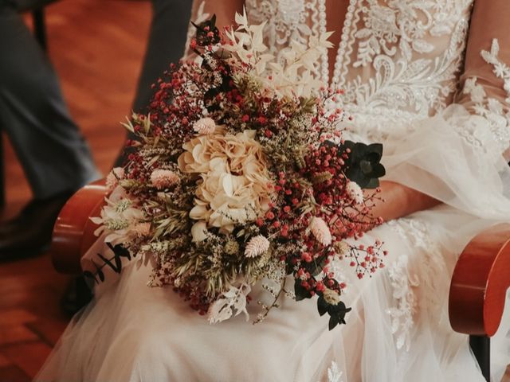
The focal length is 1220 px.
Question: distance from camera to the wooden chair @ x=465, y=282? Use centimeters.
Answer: 150.6 centimeters

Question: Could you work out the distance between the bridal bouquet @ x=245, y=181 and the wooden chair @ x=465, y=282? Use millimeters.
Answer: 303 millimeters

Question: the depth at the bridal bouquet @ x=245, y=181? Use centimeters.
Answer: 145.0 centimeters

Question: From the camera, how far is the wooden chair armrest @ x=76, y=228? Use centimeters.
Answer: 167.5 centimeters

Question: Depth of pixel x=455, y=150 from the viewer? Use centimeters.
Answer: 171.9 centimeters

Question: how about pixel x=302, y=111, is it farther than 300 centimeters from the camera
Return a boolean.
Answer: false

